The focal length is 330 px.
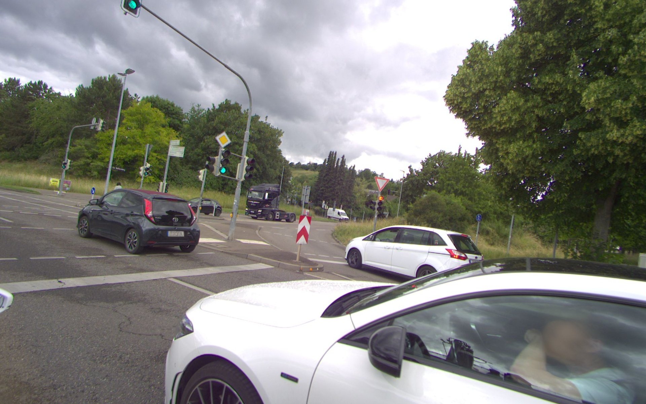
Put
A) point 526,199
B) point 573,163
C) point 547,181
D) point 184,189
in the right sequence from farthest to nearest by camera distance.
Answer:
1. point 184,189
2. point 526,199
3. point 547,181
4. point 573,163

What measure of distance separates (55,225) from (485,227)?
2831 cm

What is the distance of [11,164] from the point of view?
2064 inches

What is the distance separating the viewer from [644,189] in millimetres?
8259

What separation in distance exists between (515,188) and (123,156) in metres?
47.3

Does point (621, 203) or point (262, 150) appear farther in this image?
point (262, 150)

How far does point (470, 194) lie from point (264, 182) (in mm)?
38654

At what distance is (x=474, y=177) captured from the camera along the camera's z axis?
111 ft

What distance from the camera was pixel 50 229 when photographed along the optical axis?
9.53 meters

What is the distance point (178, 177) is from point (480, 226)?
42.9 metres

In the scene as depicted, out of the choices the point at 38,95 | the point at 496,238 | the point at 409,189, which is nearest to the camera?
the point at 496,238

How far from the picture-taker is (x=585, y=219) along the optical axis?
1126 centimetres

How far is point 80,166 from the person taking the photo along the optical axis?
144ft

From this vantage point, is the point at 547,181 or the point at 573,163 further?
the point at 547,181

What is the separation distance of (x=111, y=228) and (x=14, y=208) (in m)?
9.53

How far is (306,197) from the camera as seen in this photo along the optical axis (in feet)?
194

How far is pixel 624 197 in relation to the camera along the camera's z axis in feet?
29.6

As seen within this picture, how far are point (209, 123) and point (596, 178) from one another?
55.4m

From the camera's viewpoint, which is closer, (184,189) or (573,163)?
(573,163)

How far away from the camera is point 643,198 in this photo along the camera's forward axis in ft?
27.9

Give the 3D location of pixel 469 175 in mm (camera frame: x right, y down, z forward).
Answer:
(14891, -3461, 33989)

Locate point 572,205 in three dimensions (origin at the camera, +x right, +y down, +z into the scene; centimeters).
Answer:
(784, -17, 1050)

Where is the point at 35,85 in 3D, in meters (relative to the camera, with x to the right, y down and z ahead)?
(-47.65, -19.90, 54.77)
